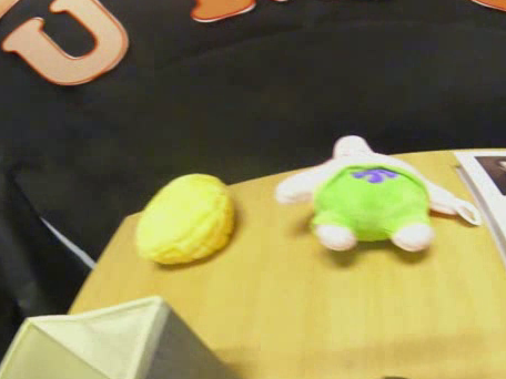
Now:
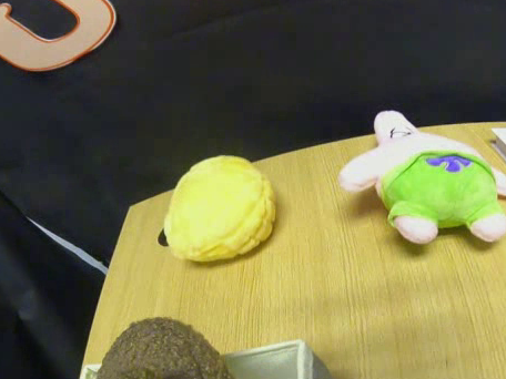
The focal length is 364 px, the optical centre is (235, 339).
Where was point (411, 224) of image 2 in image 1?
[327, 231]
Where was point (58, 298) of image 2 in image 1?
[54, 294]
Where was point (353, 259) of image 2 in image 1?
[287, 268]
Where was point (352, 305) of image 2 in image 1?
[274, 306]
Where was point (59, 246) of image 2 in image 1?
[64, 247]
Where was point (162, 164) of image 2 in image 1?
[159, 181]
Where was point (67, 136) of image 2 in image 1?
[82, 148]
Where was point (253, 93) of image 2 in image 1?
[240, 120]
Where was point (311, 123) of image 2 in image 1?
[292, 150]
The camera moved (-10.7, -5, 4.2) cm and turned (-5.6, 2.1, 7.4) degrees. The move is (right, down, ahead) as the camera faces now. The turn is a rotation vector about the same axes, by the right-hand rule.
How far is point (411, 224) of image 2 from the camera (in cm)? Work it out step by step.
Match in image 1: (327, 231)
Lens distortion: too large to triangulate
Depth by eye ~ 31.3 cm
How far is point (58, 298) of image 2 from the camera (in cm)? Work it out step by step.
Match in image 1: (54, 294)
Lens distortion: too large to triangulate
Depth by eye ~ 85.4 cm
